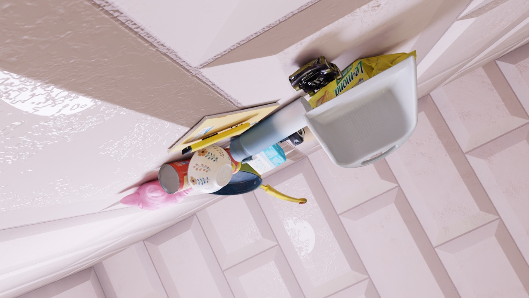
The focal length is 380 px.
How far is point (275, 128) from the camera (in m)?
0.855
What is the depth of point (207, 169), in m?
0.820
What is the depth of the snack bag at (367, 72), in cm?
86.3
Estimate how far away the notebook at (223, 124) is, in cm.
76.3
